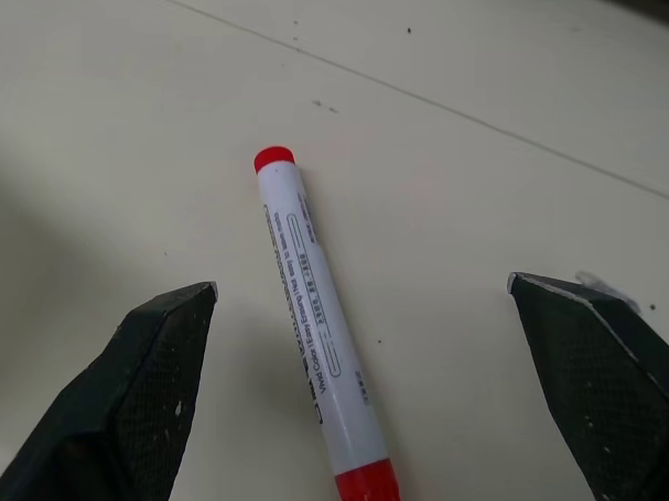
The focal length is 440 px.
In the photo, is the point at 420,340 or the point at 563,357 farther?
the point at 420,340

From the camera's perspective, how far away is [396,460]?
111 millimetres

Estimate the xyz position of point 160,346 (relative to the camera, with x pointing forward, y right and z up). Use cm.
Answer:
(6.9, -2.8, -1.5)

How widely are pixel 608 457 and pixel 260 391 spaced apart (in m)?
0.080

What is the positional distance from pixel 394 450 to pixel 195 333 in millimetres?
61

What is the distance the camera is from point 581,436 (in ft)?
0.247

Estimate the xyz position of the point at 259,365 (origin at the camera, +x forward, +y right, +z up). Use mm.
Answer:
(122, -21, -32)

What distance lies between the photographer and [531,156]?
6.56 inches

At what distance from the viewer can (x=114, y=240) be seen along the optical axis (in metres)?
0.142

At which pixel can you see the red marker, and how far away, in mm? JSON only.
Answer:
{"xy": [311, 334], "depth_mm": 117}

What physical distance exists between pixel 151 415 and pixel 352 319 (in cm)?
7.4

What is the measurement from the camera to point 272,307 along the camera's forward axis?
0.132m

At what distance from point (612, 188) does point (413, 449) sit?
0.120 meters

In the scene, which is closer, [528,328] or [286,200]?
[528,328]

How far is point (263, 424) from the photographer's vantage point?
11.2 cm

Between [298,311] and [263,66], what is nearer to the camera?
[298,311]

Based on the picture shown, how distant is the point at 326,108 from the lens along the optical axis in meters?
0.176

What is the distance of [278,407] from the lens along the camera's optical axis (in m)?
0.116
